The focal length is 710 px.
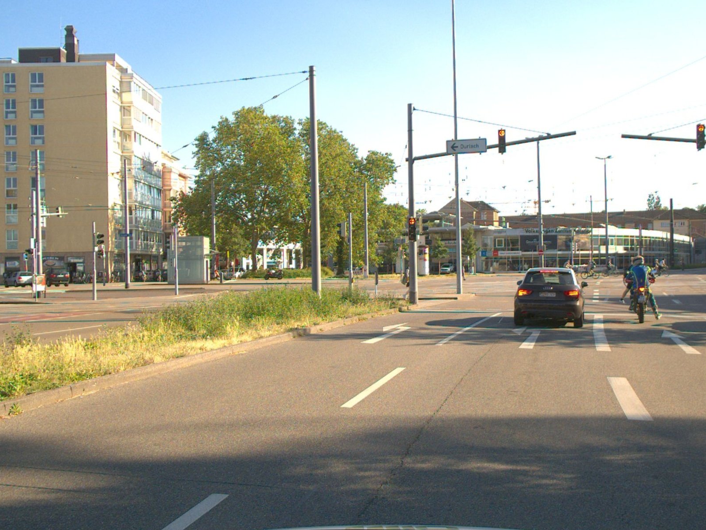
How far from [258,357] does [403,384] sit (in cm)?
327

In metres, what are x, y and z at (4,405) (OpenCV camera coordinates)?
(-3.45, 1.32, 7.11)

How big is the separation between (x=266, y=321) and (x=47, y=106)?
71042 millimetres

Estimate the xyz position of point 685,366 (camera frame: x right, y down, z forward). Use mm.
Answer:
(4998, 1452, 10646)

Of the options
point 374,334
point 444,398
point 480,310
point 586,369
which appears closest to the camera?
point 444,398

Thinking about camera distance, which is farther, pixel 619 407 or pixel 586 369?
pixel 586 369

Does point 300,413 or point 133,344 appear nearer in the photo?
point 300,413

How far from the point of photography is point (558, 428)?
6.71 meters

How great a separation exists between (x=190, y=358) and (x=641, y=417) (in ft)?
20.4

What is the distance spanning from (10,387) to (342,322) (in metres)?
10.1

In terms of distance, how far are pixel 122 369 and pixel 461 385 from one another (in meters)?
4.34

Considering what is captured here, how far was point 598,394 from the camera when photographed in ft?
27.5

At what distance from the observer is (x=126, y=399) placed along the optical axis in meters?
7.98

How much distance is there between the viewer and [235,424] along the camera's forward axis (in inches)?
275

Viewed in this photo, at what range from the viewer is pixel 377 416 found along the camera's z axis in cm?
717

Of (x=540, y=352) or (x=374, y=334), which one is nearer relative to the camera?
(x=540, y=352)

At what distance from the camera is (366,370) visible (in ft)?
33.1

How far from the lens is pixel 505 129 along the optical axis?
2609cm

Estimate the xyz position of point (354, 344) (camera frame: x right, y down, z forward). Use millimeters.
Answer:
(18, 1408, 13221)

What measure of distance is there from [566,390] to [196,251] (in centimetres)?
6023

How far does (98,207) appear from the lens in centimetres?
7784

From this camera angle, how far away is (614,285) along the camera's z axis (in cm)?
4205

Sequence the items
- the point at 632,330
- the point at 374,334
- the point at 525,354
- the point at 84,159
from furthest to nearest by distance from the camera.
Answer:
the point at 84,159 > the point at 632,330 > the point at 374,334 > the point at 525,354
